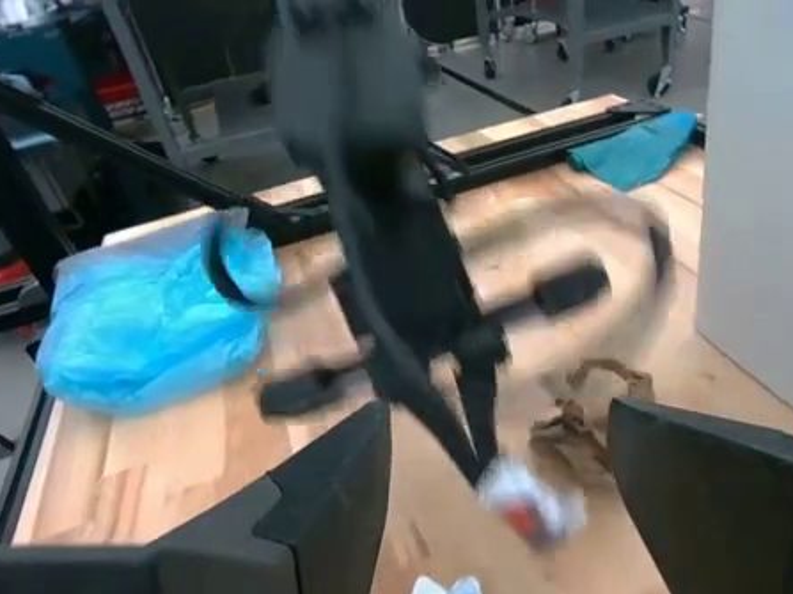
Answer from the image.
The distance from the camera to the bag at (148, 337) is 45.7cm.
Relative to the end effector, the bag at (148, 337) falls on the left.
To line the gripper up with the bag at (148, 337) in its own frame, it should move 24.8cm left and 11.6cm down.
